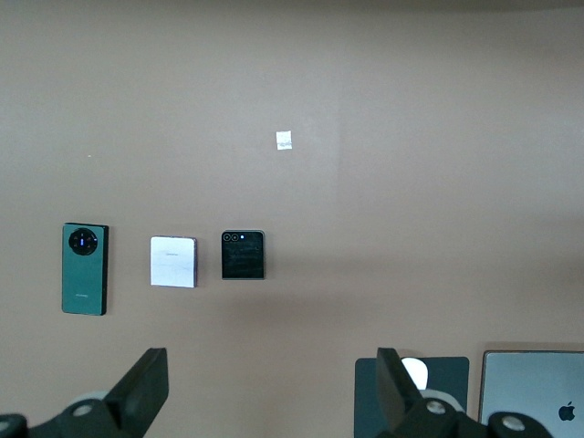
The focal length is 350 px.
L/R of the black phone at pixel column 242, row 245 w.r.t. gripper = Left.
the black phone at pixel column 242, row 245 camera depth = 23.7 in.
